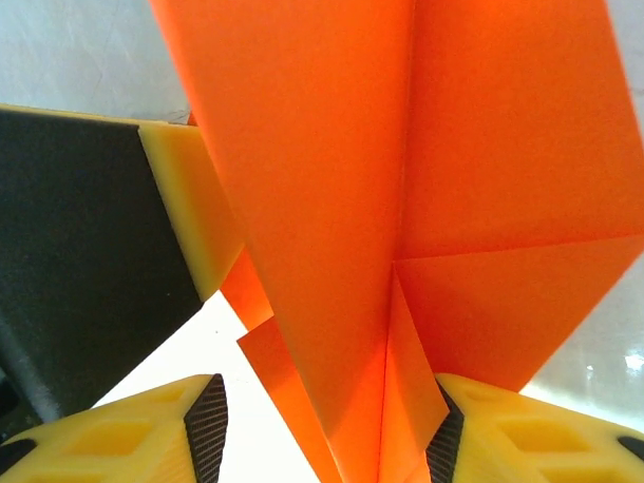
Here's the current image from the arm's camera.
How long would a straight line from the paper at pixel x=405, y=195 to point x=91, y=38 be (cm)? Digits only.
11
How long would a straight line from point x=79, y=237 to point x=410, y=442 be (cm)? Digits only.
8
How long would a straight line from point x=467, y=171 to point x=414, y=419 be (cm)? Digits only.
5
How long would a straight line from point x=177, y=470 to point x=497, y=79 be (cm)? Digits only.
9
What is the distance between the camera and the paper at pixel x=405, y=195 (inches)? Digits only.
4
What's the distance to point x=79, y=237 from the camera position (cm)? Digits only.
7
